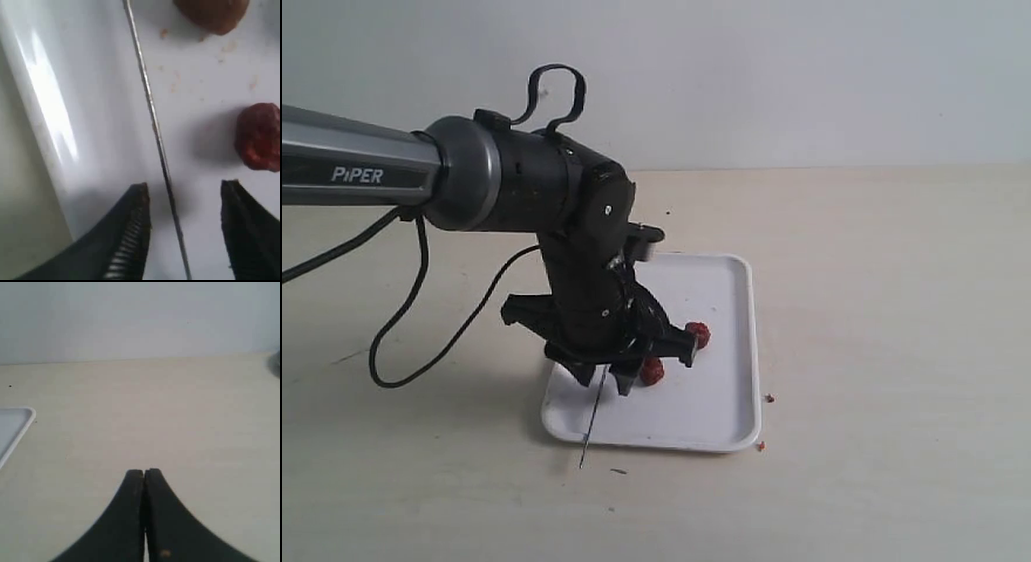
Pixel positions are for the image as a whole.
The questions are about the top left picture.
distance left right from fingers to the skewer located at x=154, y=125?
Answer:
left 1.3 centimeters
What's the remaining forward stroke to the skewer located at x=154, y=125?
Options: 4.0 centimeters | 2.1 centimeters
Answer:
2.1 centimeters
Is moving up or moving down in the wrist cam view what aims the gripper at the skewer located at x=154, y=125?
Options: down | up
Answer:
up
